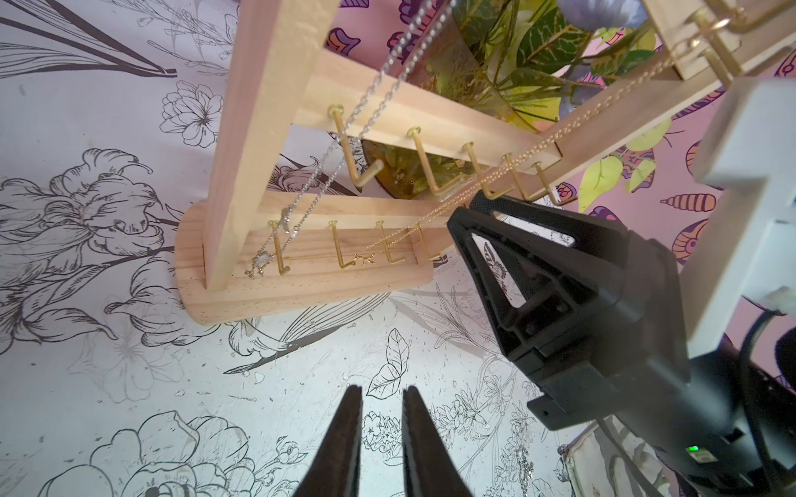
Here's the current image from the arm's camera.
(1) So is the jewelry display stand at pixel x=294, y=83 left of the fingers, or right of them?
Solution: Going by the photo, left.
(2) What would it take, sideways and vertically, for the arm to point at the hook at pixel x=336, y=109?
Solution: 0.018 m left and 0.083 m up, roughly.
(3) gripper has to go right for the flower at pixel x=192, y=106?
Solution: no
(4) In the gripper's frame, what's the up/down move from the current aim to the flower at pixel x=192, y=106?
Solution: 0.078 m up in the wrist view.
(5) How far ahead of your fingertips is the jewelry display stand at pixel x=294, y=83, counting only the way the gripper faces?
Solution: About 0.023 m, forward only.
